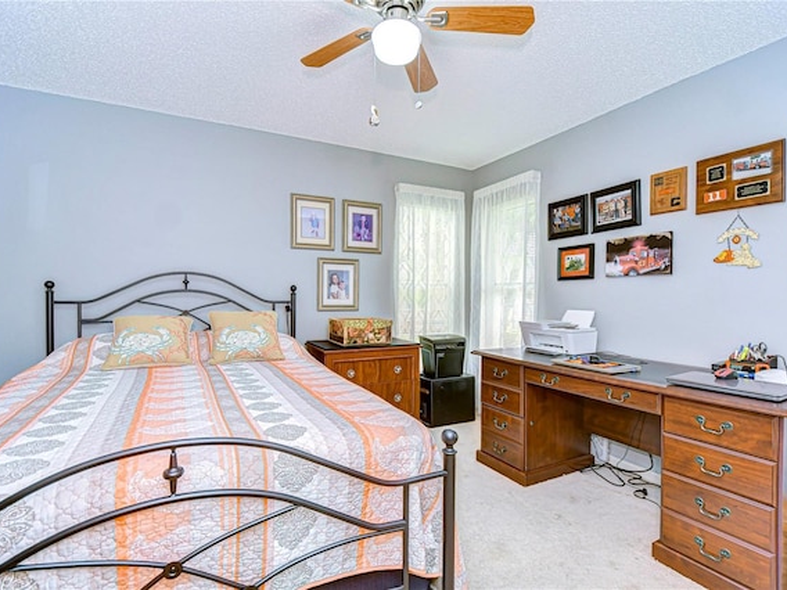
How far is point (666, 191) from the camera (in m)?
2.53
